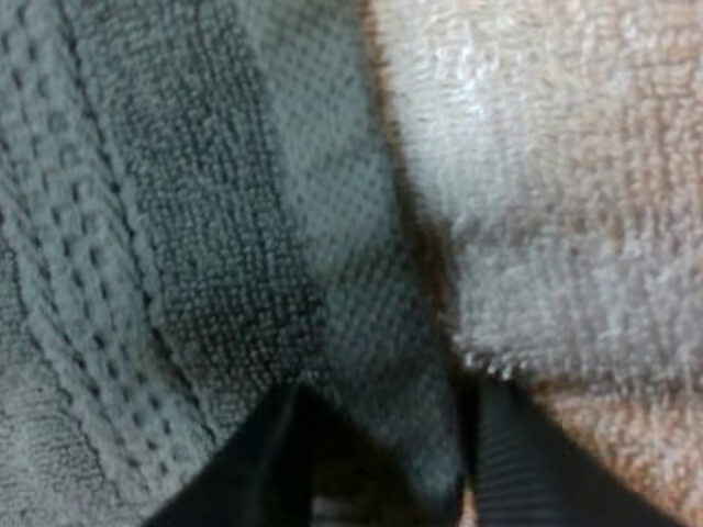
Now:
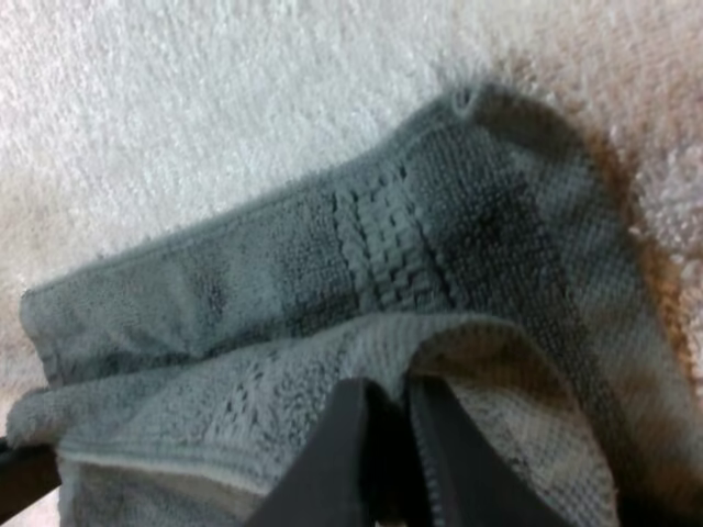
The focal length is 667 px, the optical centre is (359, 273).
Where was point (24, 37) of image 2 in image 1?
out of view
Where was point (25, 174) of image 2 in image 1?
out of view
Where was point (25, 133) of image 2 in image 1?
out of view
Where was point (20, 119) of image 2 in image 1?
out of view
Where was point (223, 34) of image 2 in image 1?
out of view
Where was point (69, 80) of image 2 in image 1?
out of view
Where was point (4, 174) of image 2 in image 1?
out of view
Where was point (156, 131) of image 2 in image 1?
out of view
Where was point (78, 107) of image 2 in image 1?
out of view
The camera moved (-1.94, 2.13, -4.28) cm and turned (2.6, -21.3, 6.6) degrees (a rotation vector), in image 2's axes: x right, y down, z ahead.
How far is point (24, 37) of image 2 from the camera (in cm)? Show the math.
In image 1: out of view, so can't triangulate
Depth ≈ 27.2 cm
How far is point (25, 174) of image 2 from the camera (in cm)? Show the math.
In image 1: out of view, so can't triangulate
Depth ≈ 30.5 cm
